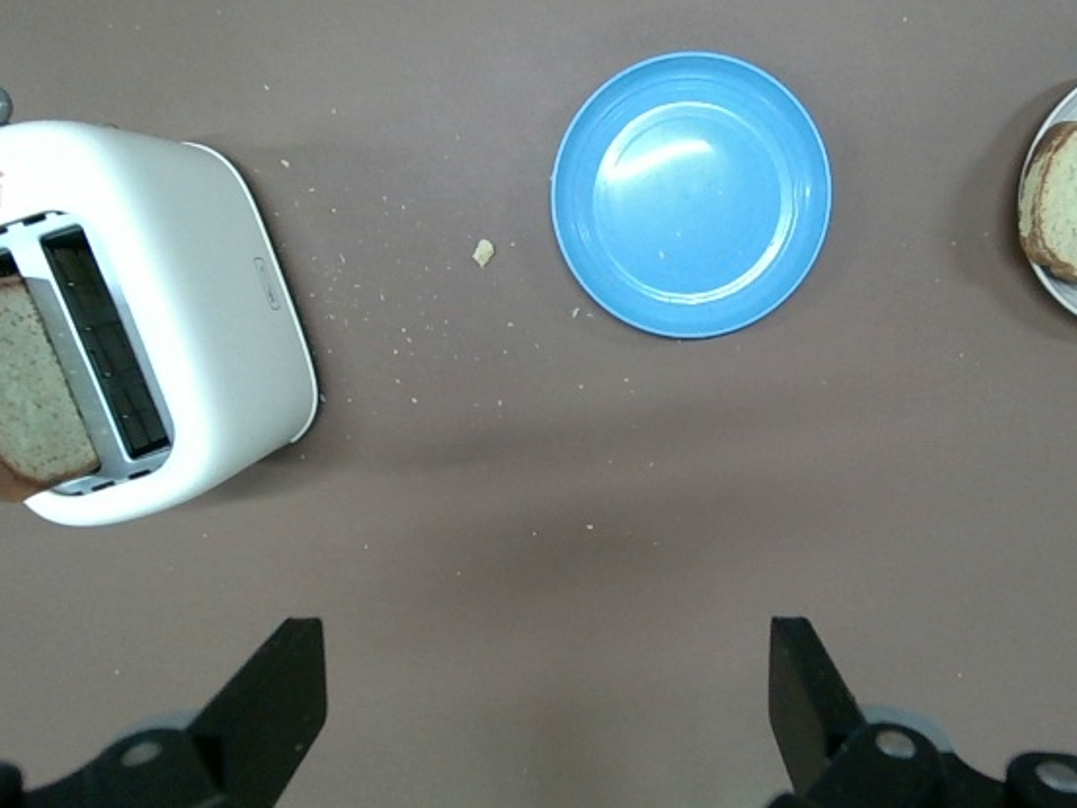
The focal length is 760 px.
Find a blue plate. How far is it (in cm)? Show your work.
Location: (693, 164)
Edges: (691, 53), (691, 336)
Apparent size = 336 - 53 = 283 px
True size ≈ 19.8 cm
Depth = focal length * true size / apparent size = 760 * 19.8 / 283 = 53.2 cm
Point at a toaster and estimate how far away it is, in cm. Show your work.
Location: (133, 233)
Edges: (89, 126), (187, 500)
Apparent size = sqrt((187 - 89)^2 + (500 - 126)^2) = 387 px
True size ≈ 21.0 cm
Depth = focal length * true size / apparent size = 760 * 21.0 / 387 = 41.2 cm
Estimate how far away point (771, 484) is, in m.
0.58
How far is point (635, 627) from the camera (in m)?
0.60
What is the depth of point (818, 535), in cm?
59.1
